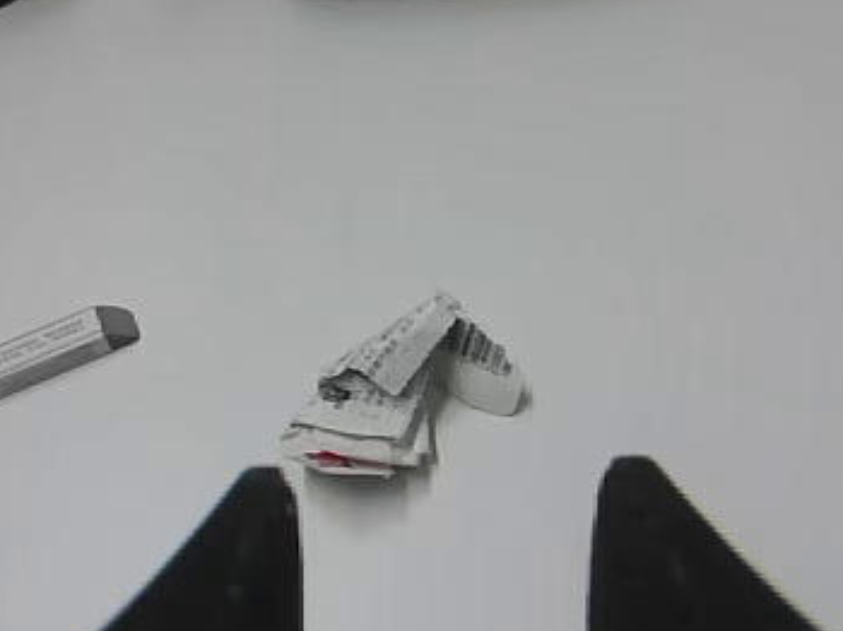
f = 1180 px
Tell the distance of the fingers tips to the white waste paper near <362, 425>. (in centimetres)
24.2
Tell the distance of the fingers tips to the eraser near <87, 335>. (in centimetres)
29.9
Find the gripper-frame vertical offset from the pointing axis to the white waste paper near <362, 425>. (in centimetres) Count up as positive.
-10.8
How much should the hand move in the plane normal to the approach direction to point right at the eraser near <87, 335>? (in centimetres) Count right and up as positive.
(-11.5, -9.8)
